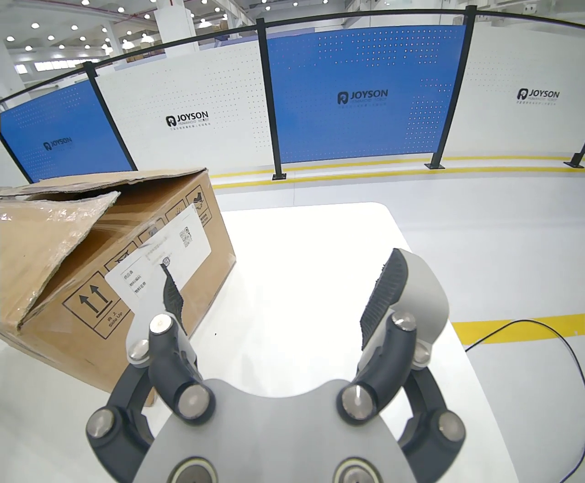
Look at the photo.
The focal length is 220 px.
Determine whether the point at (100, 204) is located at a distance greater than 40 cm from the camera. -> No
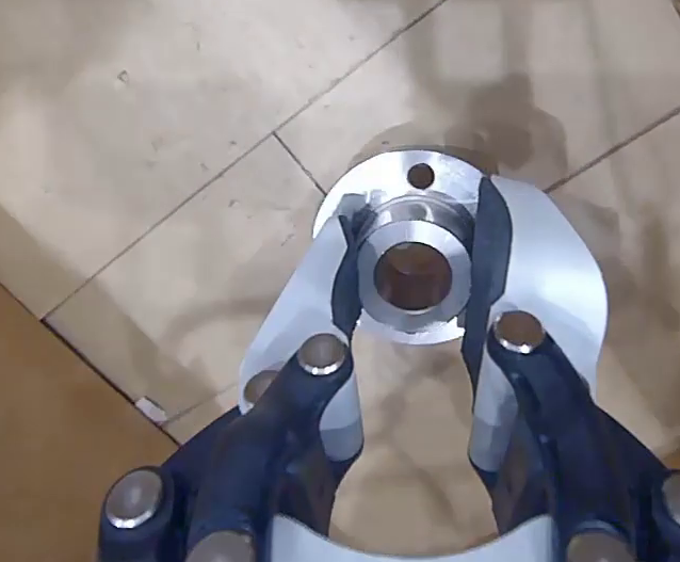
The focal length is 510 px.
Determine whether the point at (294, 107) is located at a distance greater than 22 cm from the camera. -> No
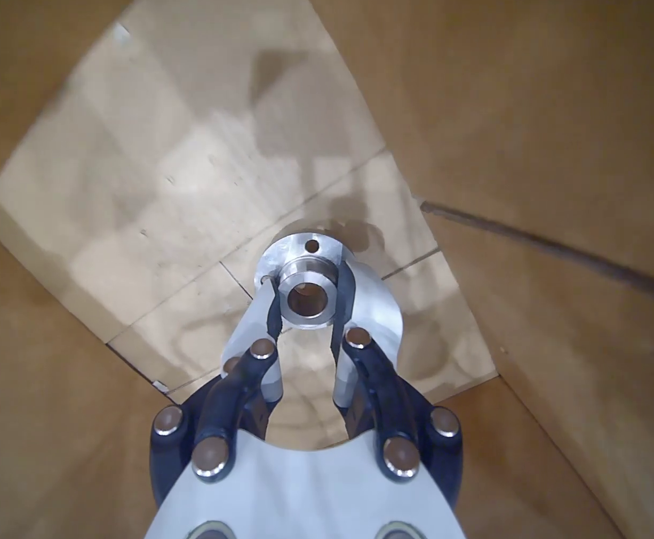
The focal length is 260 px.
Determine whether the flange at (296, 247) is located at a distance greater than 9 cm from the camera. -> Yes
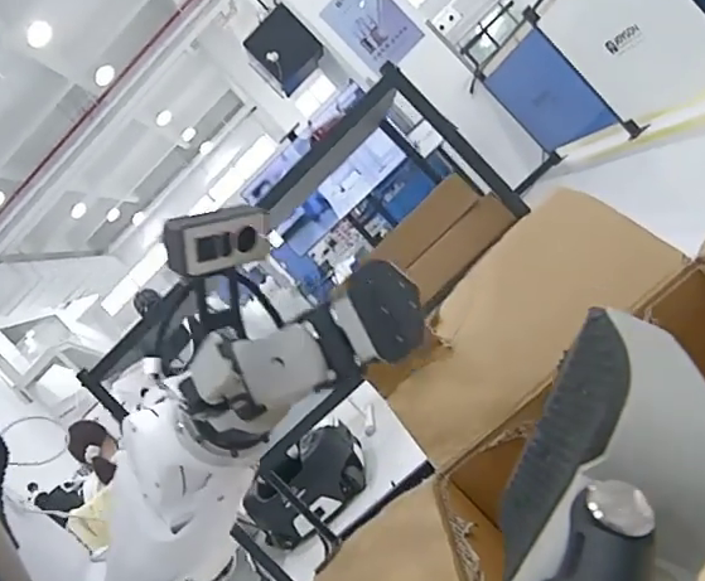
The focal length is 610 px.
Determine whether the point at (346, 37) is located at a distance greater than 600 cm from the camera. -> No
